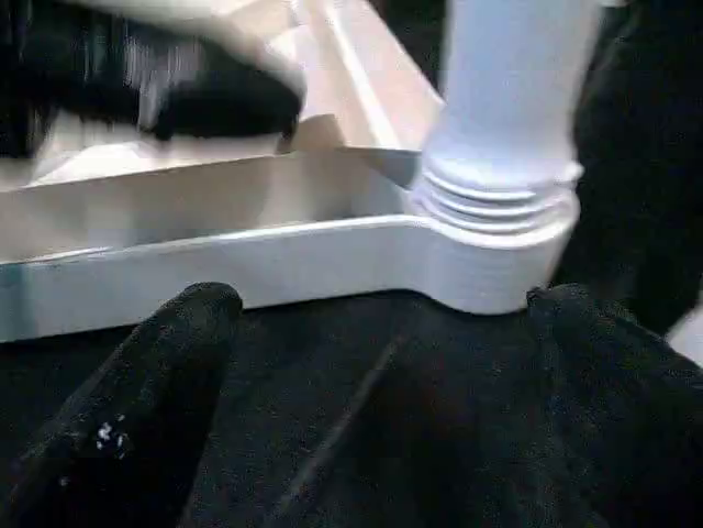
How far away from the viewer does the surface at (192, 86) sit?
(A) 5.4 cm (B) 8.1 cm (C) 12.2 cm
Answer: C
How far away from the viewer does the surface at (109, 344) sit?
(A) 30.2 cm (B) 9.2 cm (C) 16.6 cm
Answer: C
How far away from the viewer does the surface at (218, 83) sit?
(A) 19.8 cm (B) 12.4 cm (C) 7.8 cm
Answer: B
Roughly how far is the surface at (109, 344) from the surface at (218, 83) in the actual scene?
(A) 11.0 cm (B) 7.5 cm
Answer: A
